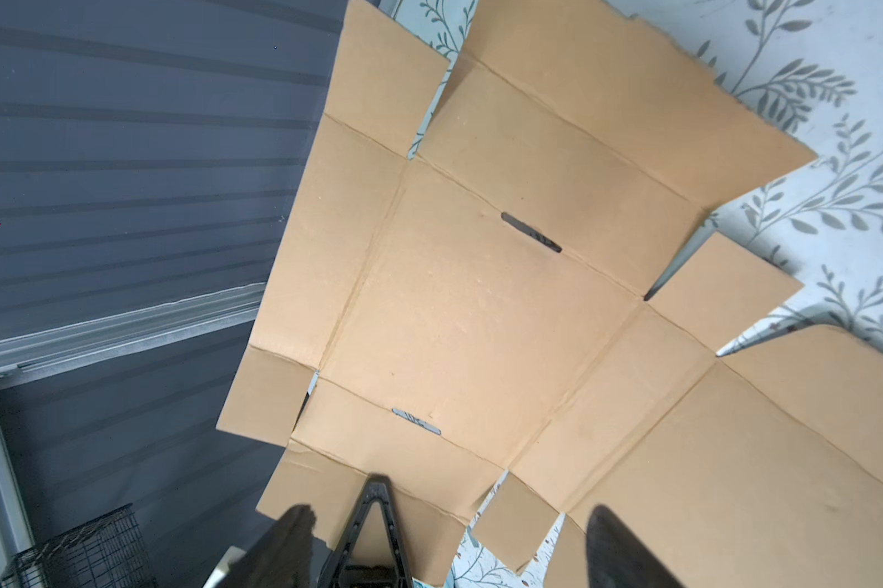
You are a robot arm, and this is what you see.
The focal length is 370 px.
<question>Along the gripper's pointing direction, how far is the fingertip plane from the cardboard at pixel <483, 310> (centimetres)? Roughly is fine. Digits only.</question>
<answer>16</answer>
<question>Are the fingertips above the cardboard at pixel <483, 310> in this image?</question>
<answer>no</answer>
